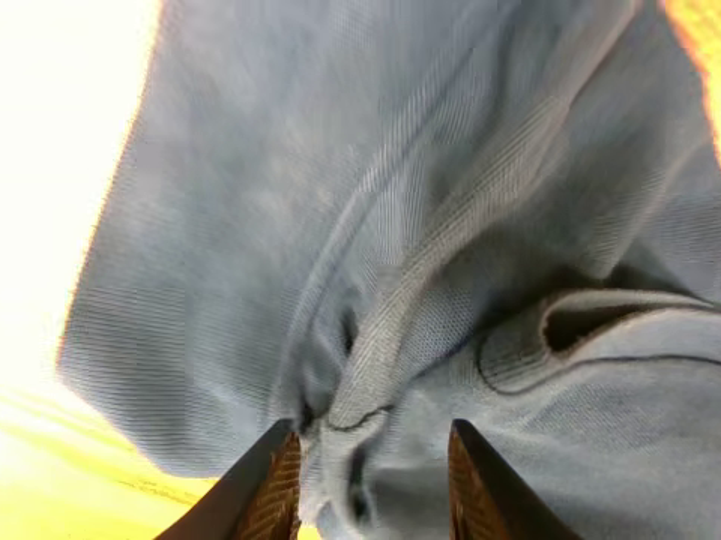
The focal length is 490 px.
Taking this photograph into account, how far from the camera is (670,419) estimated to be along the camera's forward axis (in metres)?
0.185

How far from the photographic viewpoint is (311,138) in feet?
0.463

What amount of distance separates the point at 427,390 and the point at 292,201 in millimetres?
76

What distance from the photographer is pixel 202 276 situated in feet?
0.540

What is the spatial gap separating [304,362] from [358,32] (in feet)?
0.363

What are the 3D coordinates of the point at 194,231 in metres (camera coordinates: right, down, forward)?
(-0.052, -0.012, 0.156)

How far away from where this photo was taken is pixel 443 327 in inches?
6.21

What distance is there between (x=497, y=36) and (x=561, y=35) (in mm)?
16

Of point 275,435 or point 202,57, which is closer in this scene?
point 275,435

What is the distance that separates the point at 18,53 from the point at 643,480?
26.2 cm

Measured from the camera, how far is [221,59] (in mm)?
129

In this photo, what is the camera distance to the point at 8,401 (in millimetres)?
191

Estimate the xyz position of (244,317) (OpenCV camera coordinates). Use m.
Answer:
(-0.041, 0.017, 0.173)

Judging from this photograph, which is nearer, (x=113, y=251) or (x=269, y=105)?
(x=269, y=105)

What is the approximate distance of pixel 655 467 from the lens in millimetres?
195

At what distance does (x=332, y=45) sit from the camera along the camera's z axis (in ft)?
0.422

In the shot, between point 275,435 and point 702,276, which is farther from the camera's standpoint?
point 702,276

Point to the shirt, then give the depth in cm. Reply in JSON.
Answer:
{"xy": [392, 300], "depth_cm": 15.5}
